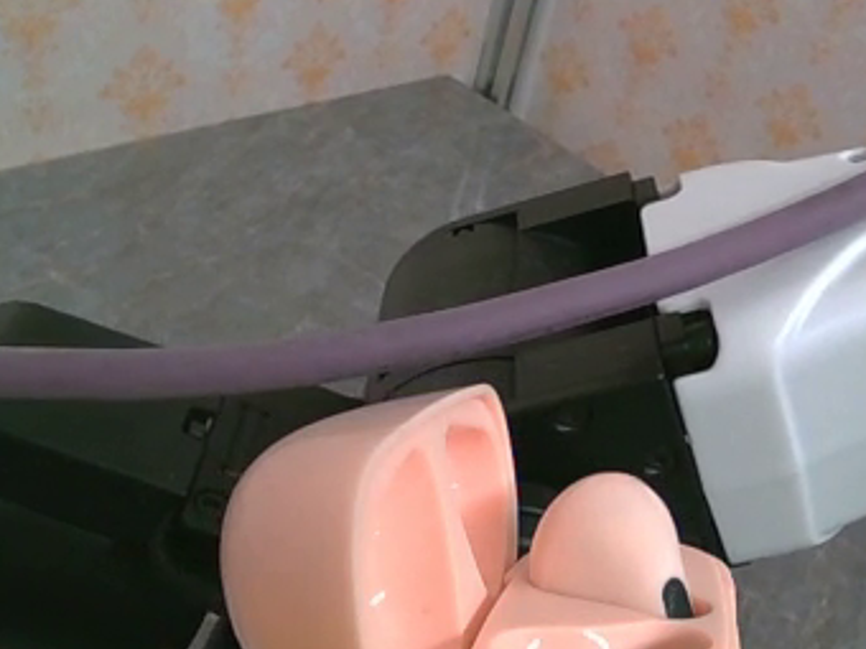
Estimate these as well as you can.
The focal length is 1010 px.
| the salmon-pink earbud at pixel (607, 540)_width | 1.2 cm. |
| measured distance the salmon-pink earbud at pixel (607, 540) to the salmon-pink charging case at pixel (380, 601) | 2.3 cm. |
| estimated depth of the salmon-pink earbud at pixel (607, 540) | 8.2 cm. |
